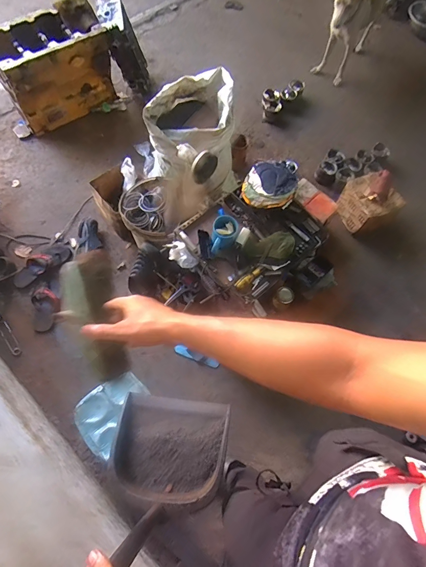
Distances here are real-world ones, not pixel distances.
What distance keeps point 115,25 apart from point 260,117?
83.5 centimetres

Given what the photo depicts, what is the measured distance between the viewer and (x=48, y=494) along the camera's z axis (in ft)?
2.77

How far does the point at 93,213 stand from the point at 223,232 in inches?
32.17

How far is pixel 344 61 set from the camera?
208.6 centimetres

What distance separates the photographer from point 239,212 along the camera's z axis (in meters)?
1.22

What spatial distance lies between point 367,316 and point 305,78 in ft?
4.90

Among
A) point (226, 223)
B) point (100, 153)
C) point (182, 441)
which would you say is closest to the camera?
point (182, 441)

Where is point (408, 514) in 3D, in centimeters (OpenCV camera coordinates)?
(17.3, 20.4, 29.7)

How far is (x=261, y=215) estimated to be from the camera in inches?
47.22

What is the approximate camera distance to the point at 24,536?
650mm

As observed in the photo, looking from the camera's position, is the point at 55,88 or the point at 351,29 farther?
the point at 351,29

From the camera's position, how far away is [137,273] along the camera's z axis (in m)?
1.31

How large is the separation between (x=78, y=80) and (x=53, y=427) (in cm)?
160.4

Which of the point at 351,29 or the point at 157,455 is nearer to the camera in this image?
the point at 157,455

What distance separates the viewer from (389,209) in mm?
1499

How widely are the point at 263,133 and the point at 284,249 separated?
40.16 inches

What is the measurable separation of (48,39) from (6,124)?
51.0 centimetres

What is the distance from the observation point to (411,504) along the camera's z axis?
311mm

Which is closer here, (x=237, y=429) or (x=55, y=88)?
(x=237, y=429)

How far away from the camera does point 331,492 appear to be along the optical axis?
18.92 inches

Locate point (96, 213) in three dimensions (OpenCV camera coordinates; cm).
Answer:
(-56.0, -33.6, 161.9)

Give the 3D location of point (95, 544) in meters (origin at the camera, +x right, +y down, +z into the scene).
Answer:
(-0.294, 0.657, 0.843)

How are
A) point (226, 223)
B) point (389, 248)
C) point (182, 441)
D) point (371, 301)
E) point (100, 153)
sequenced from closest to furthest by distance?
point (182, 441) < point (226, 223) < point (371, 301) < point (389, 248) < point (100, 153)
